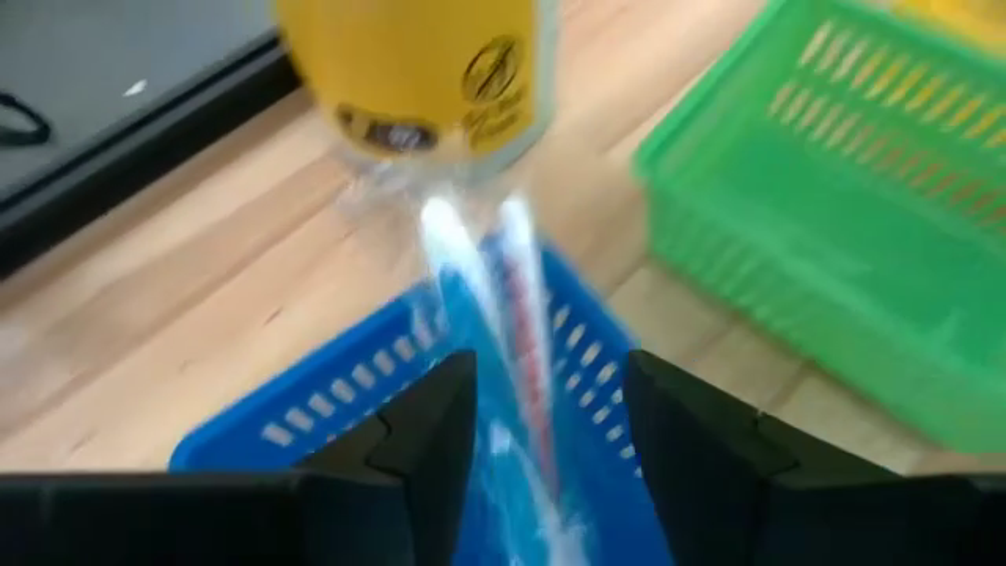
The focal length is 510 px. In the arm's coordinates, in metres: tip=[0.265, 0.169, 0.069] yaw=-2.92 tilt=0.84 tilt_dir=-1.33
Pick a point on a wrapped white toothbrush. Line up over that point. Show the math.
Wrapped white toothbrush: pixel (480, 299)
Where the gripper would land: (549, 408)
Gap right in the image: about -0.017 m
Gap up in the image: about 0.023 m
Image right, in the arm's axes = (cos(yaw), sin(yaw)) = (cos(-2.92), sin(-2.92)) = (-0.976, -0.220)
Image up, in the arm's axes = (-sin(yaw), cos(yaw)) = (0.220, -0.976)
Move = gap right * image right + gap up * image up = -0.017 * (-0.976, -0.220) + 0.023 * (0.220, -0.976) = (0.022, -0.019) m
Target = tip + move = (0.265, 0.169) + (0.022, -0.019) = (0.287, 0.150) m
Distance to move = sqrt(0.022^2 + (-0.019)^2) = 0.029 m
Lined up to begin with (within 0.02 m)? 0.029 >= 0.02, so no
